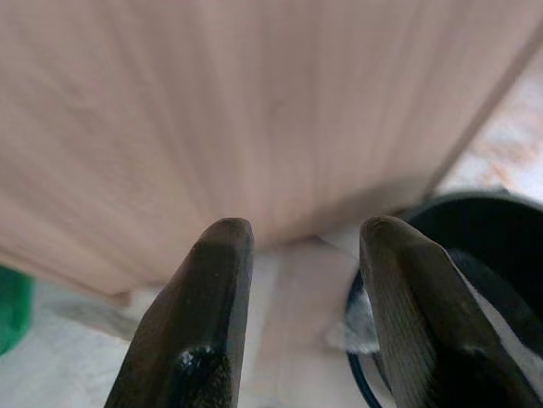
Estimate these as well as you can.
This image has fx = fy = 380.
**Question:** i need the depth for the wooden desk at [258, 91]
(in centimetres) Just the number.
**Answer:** 28.1

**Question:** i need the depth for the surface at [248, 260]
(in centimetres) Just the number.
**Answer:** 8.4

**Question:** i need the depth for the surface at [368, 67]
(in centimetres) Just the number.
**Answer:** 29.2

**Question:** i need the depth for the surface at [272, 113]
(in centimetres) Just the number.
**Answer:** 30.9

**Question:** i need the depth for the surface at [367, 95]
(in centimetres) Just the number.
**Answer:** 32.5

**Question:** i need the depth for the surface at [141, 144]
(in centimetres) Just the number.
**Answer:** 29.6

